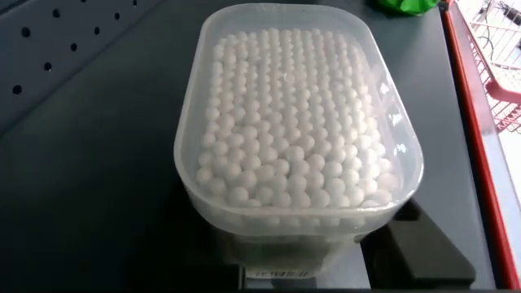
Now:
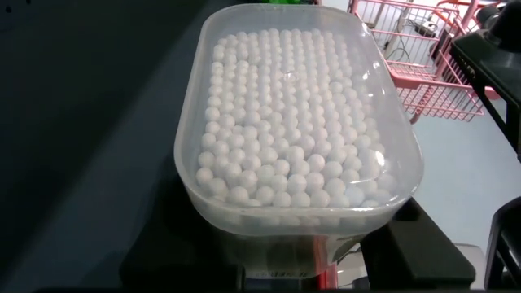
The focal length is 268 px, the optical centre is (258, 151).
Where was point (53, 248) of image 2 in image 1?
out of view
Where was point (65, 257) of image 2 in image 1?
out of view
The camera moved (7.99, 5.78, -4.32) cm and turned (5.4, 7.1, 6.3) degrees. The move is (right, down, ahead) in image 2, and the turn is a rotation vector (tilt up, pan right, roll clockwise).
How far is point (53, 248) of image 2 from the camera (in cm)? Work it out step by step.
Same point in image 1: out of view, so can't triangulate
Depth by eye: about 12.9 cm
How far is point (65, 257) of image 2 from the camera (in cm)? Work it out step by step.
Same point in image 1: out of view, so can't triangulate
Depth by eye: about 12.7 cm
